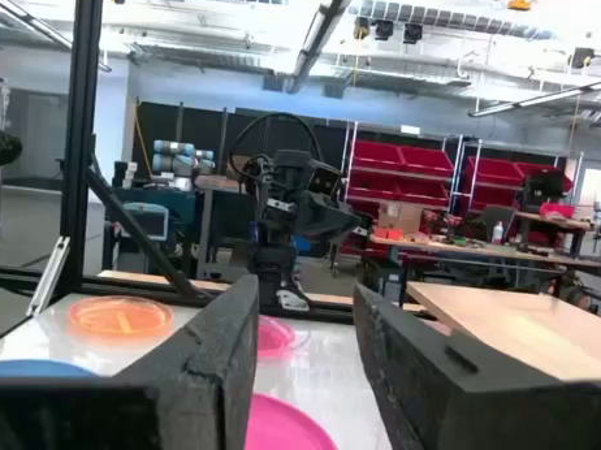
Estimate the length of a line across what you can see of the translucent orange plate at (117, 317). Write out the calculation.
Actual span ≈ 15.0 cm
Edges: (70, 317), (172, 317)
Span in pixels = 172 - 70 = 102 px
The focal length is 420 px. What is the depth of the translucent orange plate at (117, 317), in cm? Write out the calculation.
Distance from the camera = focal length × actual span / span in pixels = 420 × 15.0 / 102 = 61.8 cm
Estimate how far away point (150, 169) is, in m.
2.962
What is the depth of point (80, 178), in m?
0.713
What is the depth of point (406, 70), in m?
4.575
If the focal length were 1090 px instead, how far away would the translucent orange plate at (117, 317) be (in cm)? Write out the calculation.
Distance from the camera = focal length × actual span / span in pixels = 1090 × 15.0 / 102 = 160.3 cm
